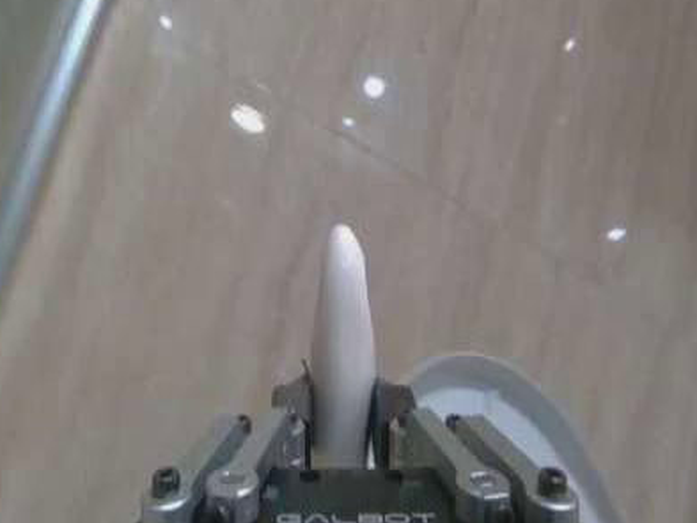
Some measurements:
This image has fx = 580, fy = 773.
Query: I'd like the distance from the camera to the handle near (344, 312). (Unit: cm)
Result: 20.1 cm
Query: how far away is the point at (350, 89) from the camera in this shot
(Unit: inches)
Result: 33.8 in
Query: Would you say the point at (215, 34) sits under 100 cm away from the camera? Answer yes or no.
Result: Yes
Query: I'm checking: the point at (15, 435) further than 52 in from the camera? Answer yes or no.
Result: No
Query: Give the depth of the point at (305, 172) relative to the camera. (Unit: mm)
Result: 825 mm
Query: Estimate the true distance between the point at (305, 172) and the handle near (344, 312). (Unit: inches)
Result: 25.1 in
